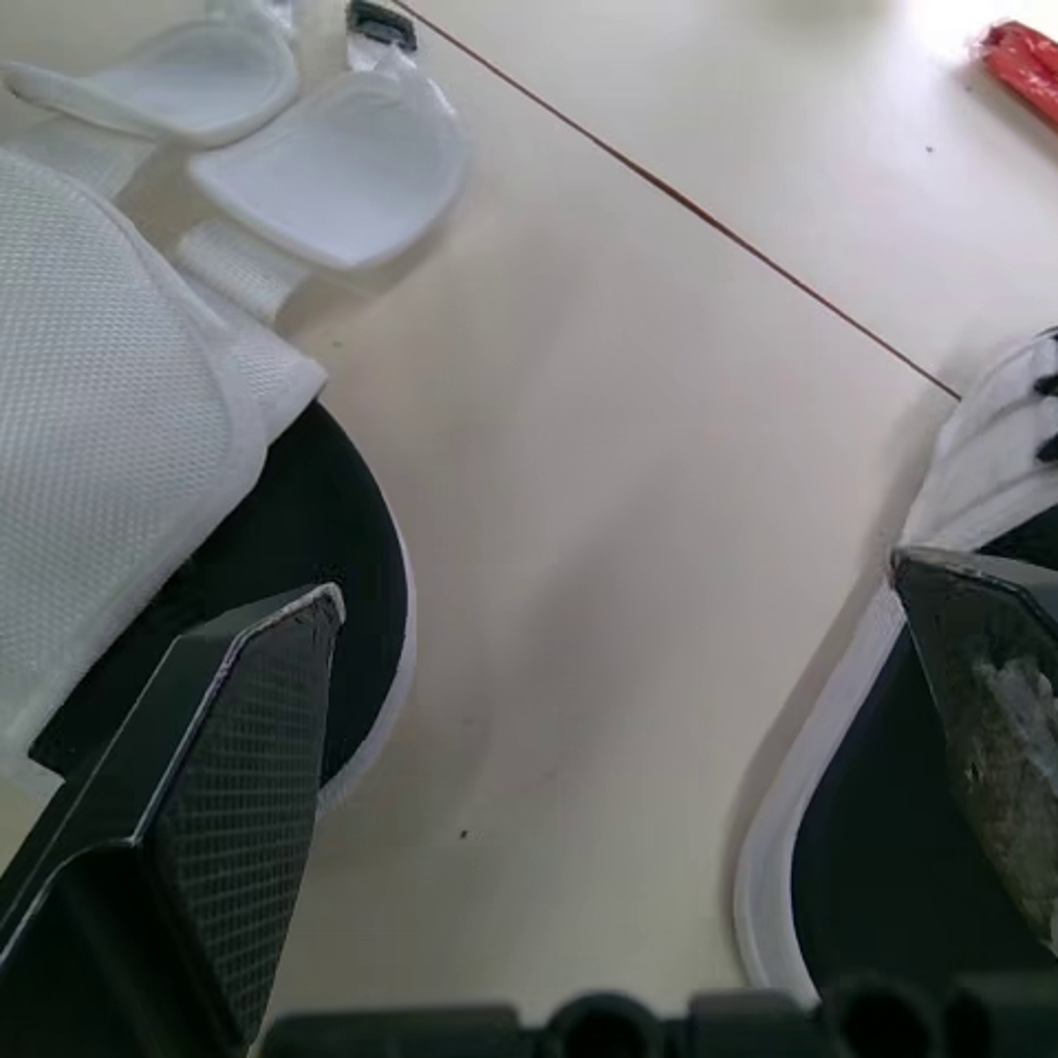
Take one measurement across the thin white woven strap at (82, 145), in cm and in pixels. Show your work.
True size ~ 2.6 cm
Opposite edges: (38, 123), (136, 173)
Apparent size = sqrt((136 - 38)**2 + (173 - 123)**2) = 110 px
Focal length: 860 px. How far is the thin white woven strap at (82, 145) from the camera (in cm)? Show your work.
Distance = focal length * true size / apparent size = 860 * 2.6 / 110 = 20.3 cm
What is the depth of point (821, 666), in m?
0.214
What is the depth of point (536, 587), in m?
0.206
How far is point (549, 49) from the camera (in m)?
0.312
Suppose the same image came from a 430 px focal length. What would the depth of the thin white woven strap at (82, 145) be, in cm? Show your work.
Distance = focal length * true size / apparent size = 430 * 2.6 / 110 = 10.2 cm
